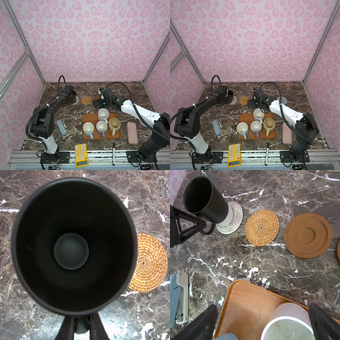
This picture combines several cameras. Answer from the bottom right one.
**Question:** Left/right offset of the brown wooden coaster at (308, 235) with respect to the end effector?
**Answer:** right 11.6 cm

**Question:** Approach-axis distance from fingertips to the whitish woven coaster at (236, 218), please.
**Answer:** 26.5 cm

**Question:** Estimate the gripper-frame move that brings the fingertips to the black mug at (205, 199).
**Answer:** left 16.4 cm, then up 9.8 cm, then forward 25.9 cm

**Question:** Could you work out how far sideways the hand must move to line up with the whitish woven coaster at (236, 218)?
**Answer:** left 7.9 cm

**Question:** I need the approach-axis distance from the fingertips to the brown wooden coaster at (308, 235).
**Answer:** 16.9 cm

